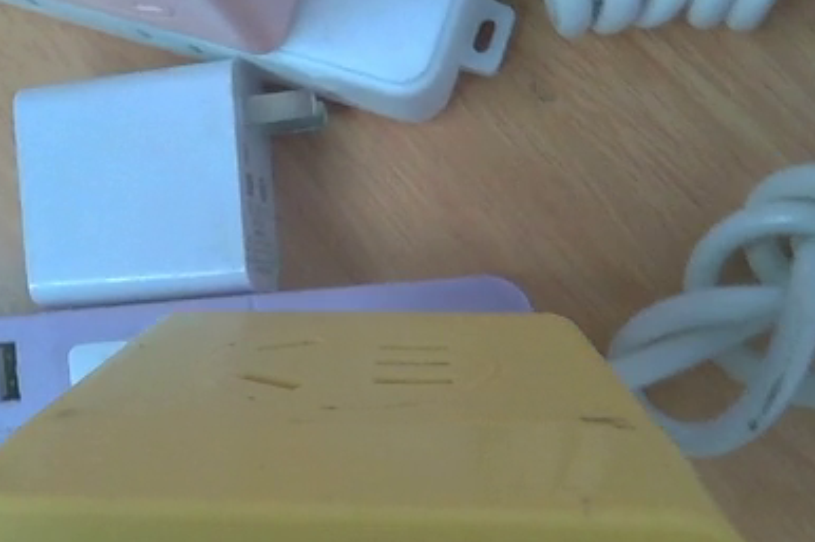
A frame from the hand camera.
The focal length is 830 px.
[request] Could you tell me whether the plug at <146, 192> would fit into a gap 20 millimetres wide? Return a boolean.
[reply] false
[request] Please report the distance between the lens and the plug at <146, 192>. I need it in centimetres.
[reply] 17.4 centimetres
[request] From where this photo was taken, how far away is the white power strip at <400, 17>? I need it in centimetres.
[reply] 16.1 centimetres
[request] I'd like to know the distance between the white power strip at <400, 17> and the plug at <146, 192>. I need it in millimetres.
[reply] 63 millimetres
